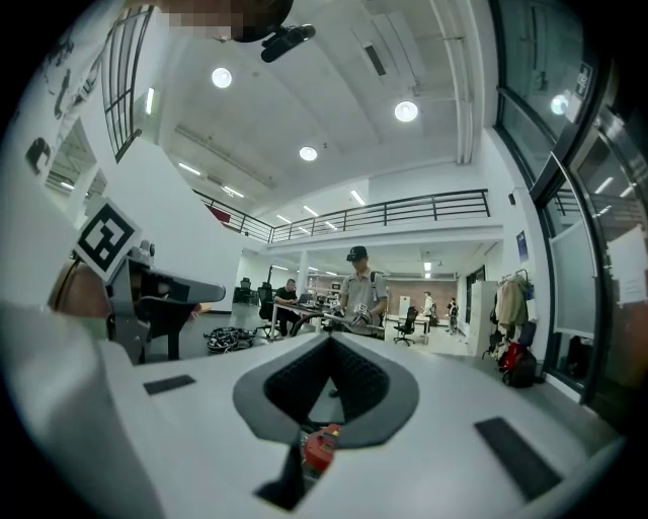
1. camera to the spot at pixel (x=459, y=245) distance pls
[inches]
123.2 in
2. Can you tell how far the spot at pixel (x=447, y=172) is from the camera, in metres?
3.363 m
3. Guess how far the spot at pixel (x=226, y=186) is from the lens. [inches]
281.9 in
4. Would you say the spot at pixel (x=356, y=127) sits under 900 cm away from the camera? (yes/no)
yes
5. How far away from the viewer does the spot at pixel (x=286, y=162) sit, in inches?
231.2 in
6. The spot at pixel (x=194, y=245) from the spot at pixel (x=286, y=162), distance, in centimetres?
501.2 cm
